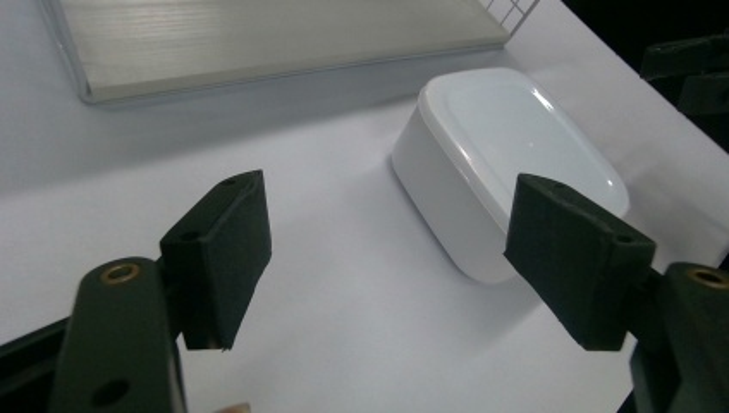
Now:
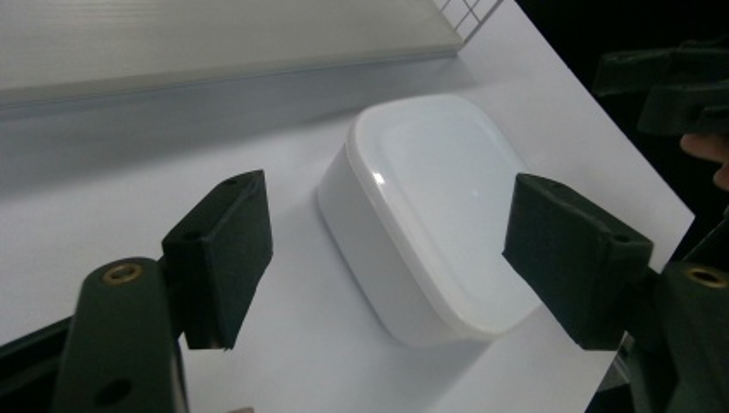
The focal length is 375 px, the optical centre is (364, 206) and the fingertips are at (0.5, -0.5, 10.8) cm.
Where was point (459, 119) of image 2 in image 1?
[514, 87]
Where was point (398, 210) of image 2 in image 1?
[467, 154]
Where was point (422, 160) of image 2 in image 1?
[484, 118]
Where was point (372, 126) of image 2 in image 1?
[439, 90]
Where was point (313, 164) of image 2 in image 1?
[386, 136]
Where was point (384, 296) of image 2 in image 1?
[455, 238]
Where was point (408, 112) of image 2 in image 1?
[469, 81]
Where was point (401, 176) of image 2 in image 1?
[468, 129]
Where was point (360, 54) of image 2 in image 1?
[418, 47]
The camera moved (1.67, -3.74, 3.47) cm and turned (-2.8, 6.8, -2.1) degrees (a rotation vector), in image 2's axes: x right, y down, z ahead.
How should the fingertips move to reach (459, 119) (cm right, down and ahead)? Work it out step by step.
Match in image 1: (514, 87)
Lens distortion: small
With the camera's turn undone = (514, 87) rotated by (2.8, -6.8, 2.1) degrees = (471, 76)
Parallax in y = 76 − 119 = -43 px
Pixels from centre = 76 − 206 = -130 px
Depth = (focal length × move down − pixels from centre × move ahead) ÷ parallax = (375 × (-3.74) − (-130) × 3.47) ÷ (-43) = (-1402.5 − (-451.1)) ÷ (-43) = -951.4 ÷ (-43) = 22.1 cm
Right of the camera = (x − centre x) × depth ÷ focal length = (459 − 364) × 22.1 ÷ 375 = 5.6 cm
Down from the camera = (y − centre y) × depth ÷ focal length = (119 − 206) × 22.1 ÷ 375 = -5.1 cm
Offset = (right, down, depth) − fingertips = (5.6, -5.1, 22.1) − (0.5, -0.5, 10.8) = (5.1, -4.6, 11.3) cm
Is that point where the fingertips would close? no
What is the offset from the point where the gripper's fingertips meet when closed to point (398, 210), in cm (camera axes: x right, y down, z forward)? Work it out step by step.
Match in image 1: (467, 154)
Lens distortion: small
With the camera's turn undone = (467, 154) rotated by (2.8, -6.8, 2.1) degrees = (423, 140)
Parallax in y = 140 − 210 = -70 px
Pixels from centre = 140 − 206 = -66 px
Depth = (focal length × move down − pixels from centre × move ahead) ÷ parallax = (375 × (-3.74) − (-66) × 3.47) ÷ (-70) = (-1402.5 − (-229.02)) ÷ (-70) = -1173.48 ÷ (-70) = 16.8 cm
Right of the camera = (x − centre x) × depth ÷ focal length = (398 − 364) × 16.8 ÷ 375 = 1.5 cm
Down from the camera = (y − centre y) × depth ÷ focal length = (210 − 206) × 16.8 ÷ 375 = 0.2 cm
Offset = (right, down, depth) − fingertips = (1.5, 0.2, 16.8) − (0.5, -0.5, 10.8) = (1.0, 0.7, 6.0) cm
Is that point where the fingertips would close? no
